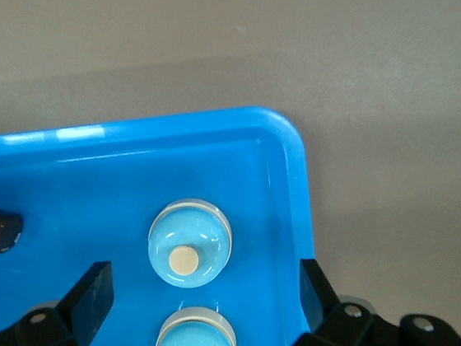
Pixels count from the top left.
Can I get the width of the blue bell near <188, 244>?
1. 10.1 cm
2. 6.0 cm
2
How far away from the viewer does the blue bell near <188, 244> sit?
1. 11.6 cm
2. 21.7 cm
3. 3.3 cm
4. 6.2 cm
2
